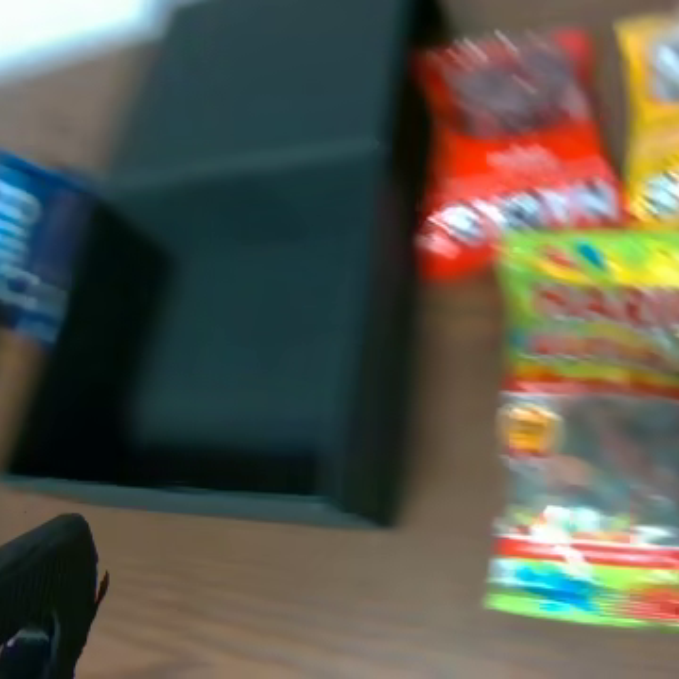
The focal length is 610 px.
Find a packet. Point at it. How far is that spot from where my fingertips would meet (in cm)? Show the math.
Where the fingertips would meet: at (381, 560), depth ≈ 9.5 cm
Packet: at (521, 172), depth ≈ 33.5 cm
Ahead = object depth − fingertip depth = 33.5 − 9.5 = 24.0 cm
Right of the fingertips ≈ 7.6 cm
Down from the fingertips ≈ -12.4 cm
Total distance = √(ahead² + right² + down²) = √(24.0² + 7.6² + (-12.4)²) = 28.1 cm
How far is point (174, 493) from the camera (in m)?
0.27
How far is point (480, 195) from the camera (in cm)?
34.0
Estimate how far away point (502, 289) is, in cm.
34.1
